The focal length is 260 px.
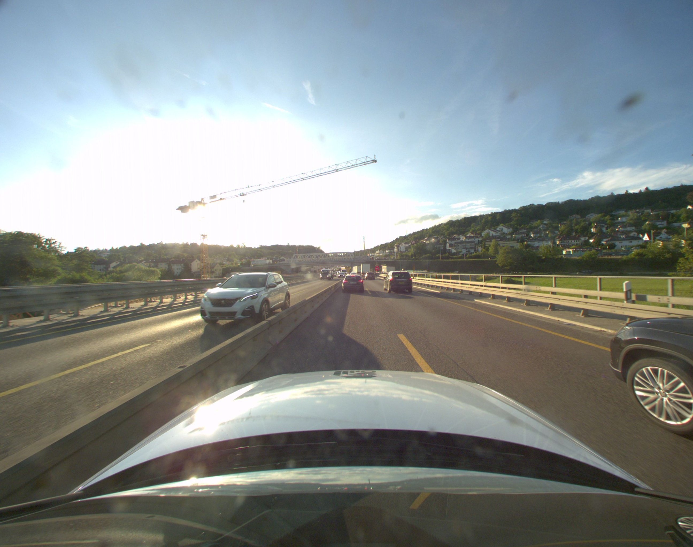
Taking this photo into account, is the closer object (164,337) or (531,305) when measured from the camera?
(164,337)

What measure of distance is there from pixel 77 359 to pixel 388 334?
20.1 ft

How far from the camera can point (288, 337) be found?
20.3 ft

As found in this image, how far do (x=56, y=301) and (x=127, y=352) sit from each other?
6.53 meters

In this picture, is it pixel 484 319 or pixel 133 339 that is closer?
pixel 133 339

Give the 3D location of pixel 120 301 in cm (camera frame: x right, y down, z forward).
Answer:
(-981, 122, 1100)

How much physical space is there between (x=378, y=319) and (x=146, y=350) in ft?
19.6

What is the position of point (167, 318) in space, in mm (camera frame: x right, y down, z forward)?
(-6571, 1641, 9258)

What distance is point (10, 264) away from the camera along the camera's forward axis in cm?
5657

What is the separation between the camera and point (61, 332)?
7199 mm

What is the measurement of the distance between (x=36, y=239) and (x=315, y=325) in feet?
330

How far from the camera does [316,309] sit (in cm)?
1073

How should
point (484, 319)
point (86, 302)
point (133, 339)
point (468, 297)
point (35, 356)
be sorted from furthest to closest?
point (468, 297) > point (86, 302) > point (484, 319) > point (133, 339) > point (35, 356)

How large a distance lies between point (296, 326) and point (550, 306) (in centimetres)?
901

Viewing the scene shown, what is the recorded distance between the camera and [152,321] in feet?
27.9

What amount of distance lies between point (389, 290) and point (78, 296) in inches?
633

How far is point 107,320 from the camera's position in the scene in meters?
8.92

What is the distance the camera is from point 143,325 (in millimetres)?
7819

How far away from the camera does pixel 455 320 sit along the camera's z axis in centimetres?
810

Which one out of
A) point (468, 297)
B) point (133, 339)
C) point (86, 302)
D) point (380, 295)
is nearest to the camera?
point (133, 339)

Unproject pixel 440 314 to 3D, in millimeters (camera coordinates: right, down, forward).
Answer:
(3123, 1487, 9098)

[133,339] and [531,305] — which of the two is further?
[531,305]

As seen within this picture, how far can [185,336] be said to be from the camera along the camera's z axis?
6398 millimetres
